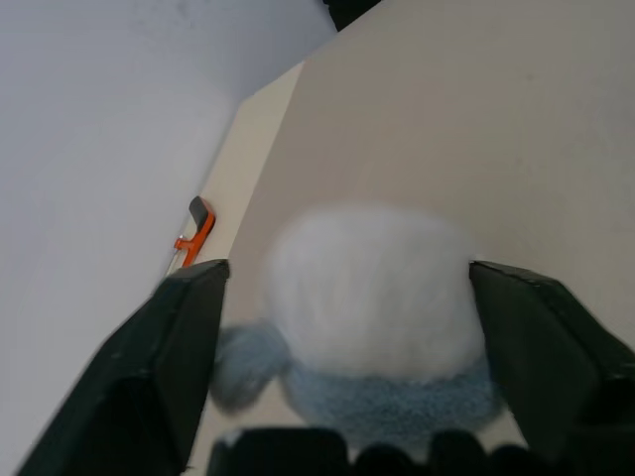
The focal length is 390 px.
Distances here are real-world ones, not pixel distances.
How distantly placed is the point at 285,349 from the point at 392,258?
3.4 centimetres

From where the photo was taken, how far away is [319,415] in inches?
3.30

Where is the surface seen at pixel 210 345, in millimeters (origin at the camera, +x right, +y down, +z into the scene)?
(-23, 22, 82)

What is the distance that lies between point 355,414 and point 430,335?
0.078ft

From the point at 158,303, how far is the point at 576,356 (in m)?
0.071

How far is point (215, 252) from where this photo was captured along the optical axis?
57.9 centimetres

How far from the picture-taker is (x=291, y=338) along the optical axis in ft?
0.302

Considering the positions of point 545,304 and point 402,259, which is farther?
point 402,259

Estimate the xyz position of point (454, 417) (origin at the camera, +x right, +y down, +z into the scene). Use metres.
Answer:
(0.028, 0.037, 0.081)

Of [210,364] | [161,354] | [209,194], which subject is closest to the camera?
[161,354]

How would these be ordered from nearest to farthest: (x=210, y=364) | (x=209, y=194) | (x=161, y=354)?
1. (x=161, y=354)
2. (x=210, y=364)
3. (x=209, y=194)

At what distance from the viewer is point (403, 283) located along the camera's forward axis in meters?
0.093

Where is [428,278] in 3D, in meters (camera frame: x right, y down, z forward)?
(0.026, 0.009, 0.094)

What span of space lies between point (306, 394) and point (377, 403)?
16 mm

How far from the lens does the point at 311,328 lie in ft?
0.301

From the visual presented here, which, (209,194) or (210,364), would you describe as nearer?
(210,364)

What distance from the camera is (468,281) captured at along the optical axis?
0.094 meters

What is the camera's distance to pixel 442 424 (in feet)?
0.260

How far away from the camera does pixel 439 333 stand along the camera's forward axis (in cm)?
8.8

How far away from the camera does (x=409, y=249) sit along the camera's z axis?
100 millimetres

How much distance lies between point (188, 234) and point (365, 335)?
69.5 cm
